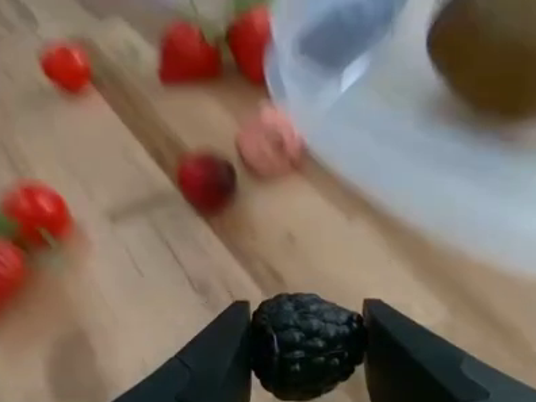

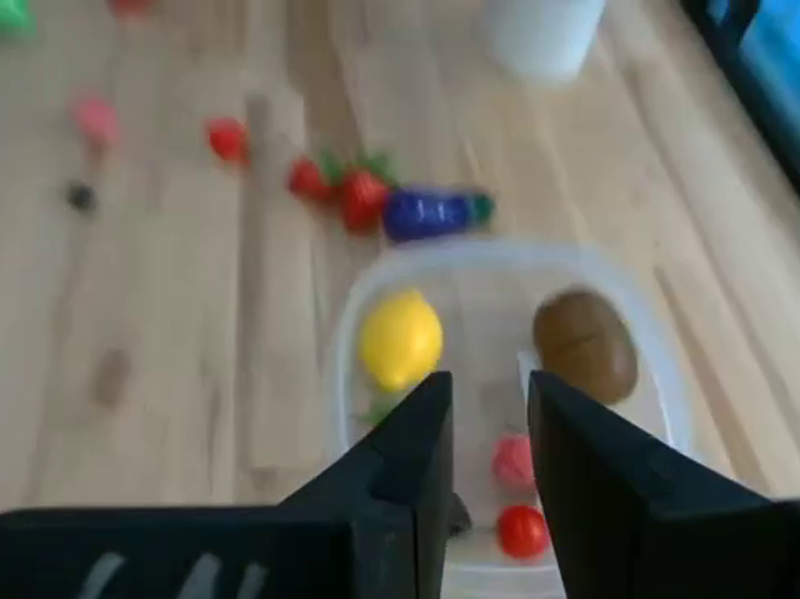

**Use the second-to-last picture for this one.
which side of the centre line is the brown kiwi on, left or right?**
right

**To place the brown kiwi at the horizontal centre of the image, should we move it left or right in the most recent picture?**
left

